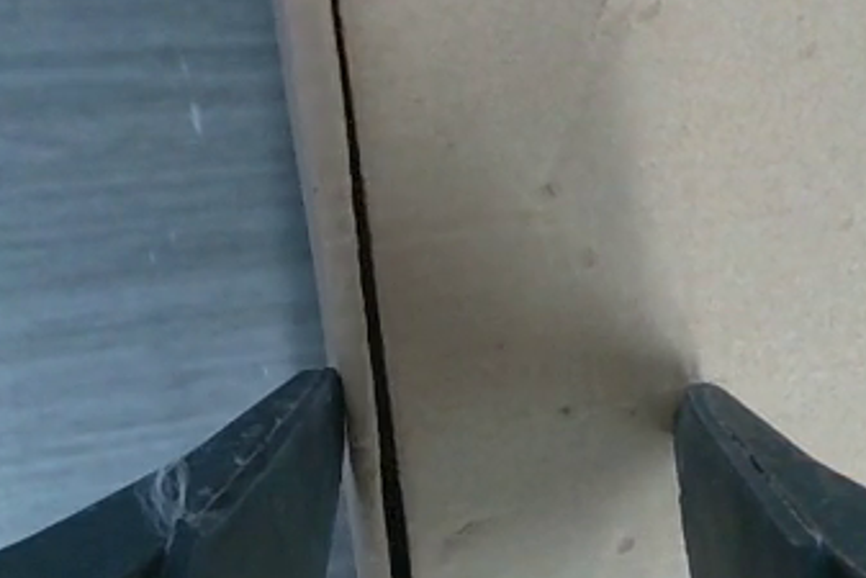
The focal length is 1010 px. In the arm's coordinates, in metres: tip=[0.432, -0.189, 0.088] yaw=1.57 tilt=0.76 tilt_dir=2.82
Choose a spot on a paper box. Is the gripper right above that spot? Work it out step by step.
Paper box: at (831, 42)
Where the gripper would land: (500, 386)
Gap right in the picture ≈ 0.048 m
Gap up in the picture ≈ 0.051 m
Picture right, in the arm's axes = (cos(yaw), sin(yaw)) = (cos(1.57), sin(1.57)) = (0.001, 1.000)
Picture up, in the arm's axes = (-sin(yaw), cos(yaw)) = (-1.000, 0.001)
Move = gap right × picture right + gap up × picture up = 0.048 × (0.001, 1.000) + 0.051 × (-1.000, 0.001) = (-0.051, 0.048) m
New position = tip + move = (0.432, -0.189) + (-0.051, 0.048) = (0.381, -0.141) m
Distance to move = √((-0.051)² + 0.048²) = 0.070 m
Lined up (within 0.02 m)? 0.070 ≥ 0.02, so no
